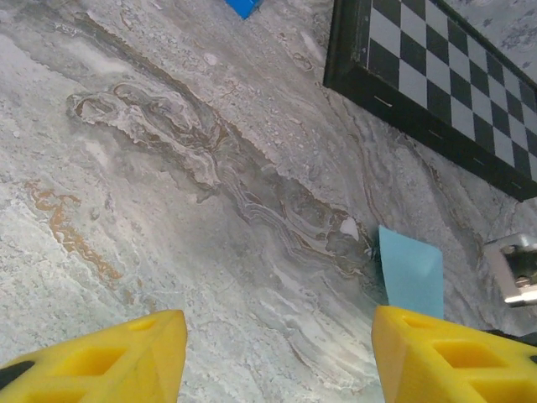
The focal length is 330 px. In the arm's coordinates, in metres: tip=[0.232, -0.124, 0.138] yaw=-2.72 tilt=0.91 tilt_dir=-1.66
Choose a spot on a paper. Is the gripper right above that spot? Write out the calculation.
Paper: pixel (411, 274)
Spot straight below the gripper: (164, 316)
Gap right in the picture ≈ 0.225 m
Gap up in the picture ≈ 0.036 m
Picture right, in the arm's axes = (cos(yaw), sin(yaw)) = (cos(-2.72), sin(-2.72)) = (-0.912, -0.409)
Picture up, in the arm's axes = (-sin(yaw), cos(yaw)) = (0.409, -0.912)
Move = gap right × picture right + gap up × picture up = 0.225 × (-0.912, -0.409) + 0.036 × (0.409, -0.912) = (-0.190, -0.125) m
New position = tip + move = (0.232, -0.124) + (-0.190, -0.125) = (0.042, -0.249) m
Length of the move = √((-0.190)² + (-0.125)²) = 0.227 m
Lined up (within 0.02 m)? 0.227 ≥ 0.02, so no
